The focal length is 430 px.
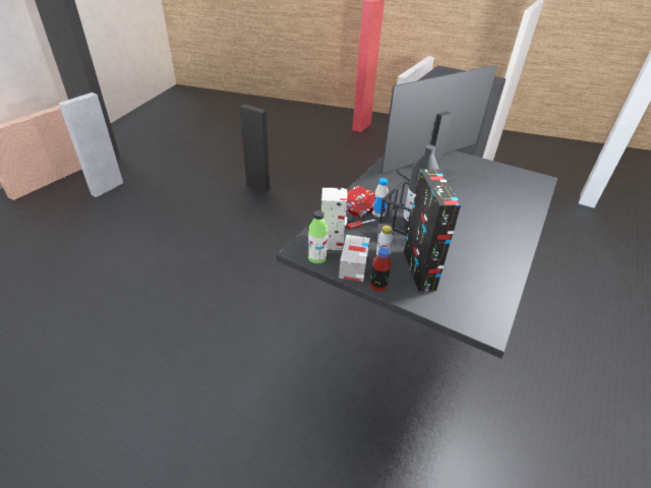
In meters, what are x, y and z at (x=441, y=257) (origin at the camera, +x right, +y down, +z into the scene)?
(0.330, 0.039, 1.208)

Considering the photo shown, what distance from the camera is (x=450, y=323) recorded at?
3.914ft

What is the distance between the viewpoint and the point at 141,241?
257.9cm

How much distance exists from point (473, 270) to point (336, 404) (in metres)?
0.844

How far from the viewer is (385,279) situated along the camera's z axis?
1.253 metres

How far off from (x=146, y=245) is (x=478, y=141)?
200.2 cm

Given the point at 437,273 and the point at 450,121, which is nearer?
the point at 437,273

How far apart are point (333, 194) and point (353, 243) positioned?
16.6cm

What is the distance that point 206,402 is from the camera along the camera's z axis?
1779mm

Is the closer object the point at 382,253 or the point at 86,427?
the point at 382,253

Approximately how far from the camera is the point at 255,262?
2.470 metres

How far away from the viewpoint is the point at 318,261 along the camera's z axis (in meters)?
1.365

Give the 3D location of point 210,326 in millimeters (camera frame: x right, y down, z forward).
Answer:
(-566, 407, 2090)

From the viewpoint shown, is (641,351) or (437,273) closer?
(437,273)

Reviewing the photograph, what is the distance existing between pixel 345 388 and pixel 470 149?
1.459 meters

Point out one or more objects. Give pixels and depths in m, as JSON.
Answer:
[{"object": "monitor", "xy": [435, 118], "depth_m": 1.672}, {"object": "bottle", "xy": [379, 197], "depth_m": 1.535}, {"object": "box", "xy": [335, 216], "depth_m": 1.337}]

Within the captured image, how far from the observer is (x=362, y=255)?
1.294 m

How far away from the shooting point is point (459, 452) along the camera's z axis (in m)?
1.656
